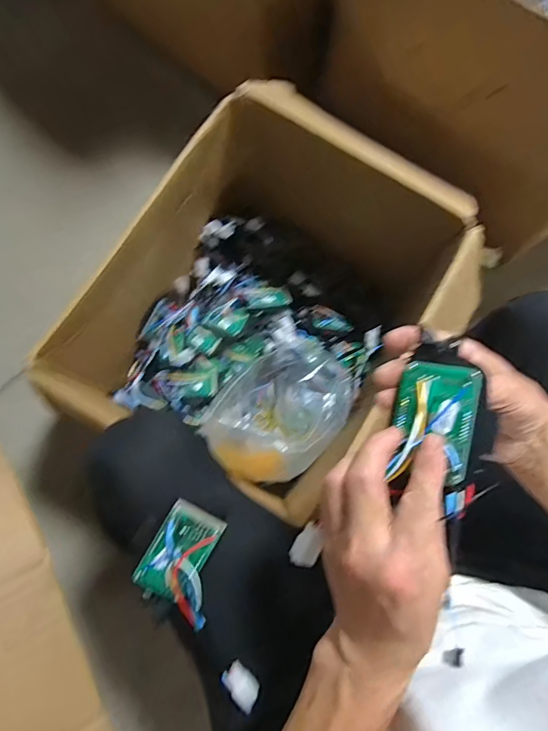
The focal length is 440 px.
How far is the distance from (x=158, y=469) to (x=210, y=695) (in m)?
0.224

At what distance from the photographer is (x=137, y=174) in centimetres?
113.8

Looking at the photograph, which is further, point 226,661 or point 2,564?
point 2,564

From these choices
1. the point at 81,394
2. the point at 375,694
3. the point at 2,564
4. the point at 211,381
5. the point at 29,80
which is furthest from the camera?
the point at 29,80

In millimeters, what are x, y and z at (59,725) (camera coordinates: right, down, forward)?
(-277, 464, 566)

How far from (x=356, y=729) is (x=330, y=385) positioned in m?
0.538

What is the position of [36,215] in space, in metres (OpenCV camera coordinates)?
(-0.575, -0.363, 1.060)

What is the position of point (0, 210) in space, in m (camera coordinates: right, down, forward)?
(-0.631, -0.357, 1.009)

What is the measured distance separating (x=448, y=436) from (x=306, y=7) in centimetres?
109.4

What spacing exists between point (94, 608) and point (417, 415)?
2.464 ft

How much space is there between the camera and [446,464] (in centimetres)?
28.3

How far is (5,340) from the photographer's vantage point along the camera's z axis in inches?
40.98

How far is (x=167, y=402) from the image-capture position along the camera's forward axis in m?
0.805

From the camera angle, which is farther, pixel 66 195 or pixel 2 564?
pixel 66 195

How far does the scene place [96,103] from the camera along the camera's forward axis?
1058 millimetres

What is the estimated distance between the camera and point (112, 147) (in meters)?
1.098

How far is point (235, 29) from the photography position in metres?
1.065

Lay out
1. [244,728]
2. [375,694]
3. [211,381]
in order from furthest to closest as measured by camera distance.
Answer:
[211,381]
[244,728]
[375,694]

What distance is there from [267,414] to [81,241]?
0.712m

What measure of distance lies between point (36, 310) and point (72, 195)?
30.2 centimetres

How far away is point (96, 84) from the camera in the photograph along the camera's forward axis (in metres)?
1.050

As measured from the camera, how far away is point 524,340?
48.6 centimetres

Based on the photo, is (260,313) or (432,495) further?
(260,313)
